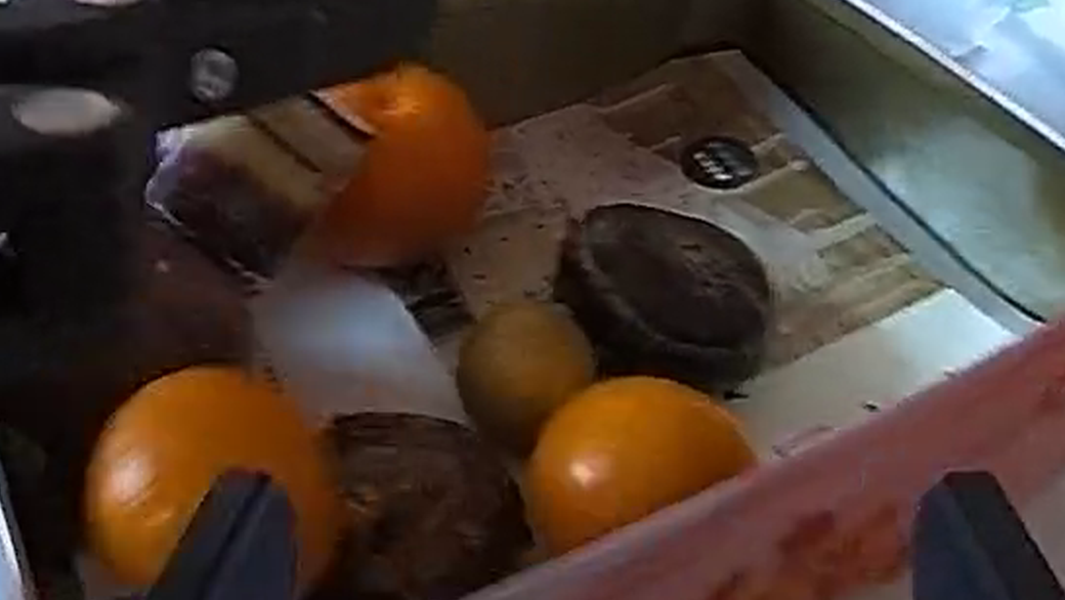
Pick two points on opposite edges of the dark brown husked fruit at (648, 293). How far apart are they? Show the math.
Physical span ≈ 3.9 cm
Edge pixels: (556, 276), (769, 316)
Span in the image = √((769 - 556)² + (316 - 276)²) = 217 px
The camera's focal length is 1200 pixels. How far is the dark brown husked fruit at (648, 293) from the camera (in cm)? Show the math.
Distance = focal length · physical span / span in the image = 1200 · 3.9 / 217 = 21.6 cm
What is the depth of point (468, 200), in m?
0.25
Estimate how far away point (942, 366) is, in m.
0.24
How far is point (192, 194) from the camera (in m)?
0.20
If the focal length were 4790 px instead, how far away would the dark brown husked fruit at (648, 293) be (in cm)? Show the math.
Distance = focal length · physical span / span in the image = 4790 · 3.9 / 217 = 86.1 cm
